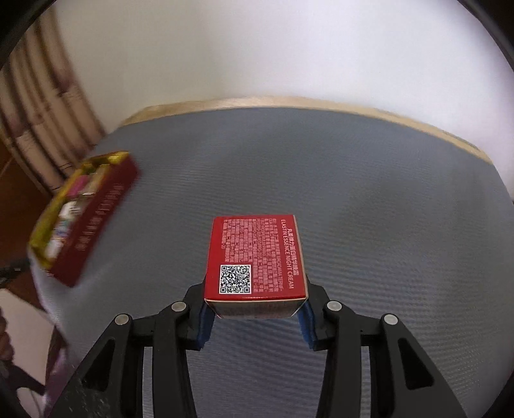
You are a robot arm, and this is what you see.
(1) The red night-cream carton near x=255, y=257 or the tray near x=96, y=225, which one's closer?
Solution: The red night-cream carton is closer to the camera.
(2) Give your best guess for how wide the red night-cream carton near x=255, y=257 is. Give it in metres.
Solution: Looks like 0.045 m.
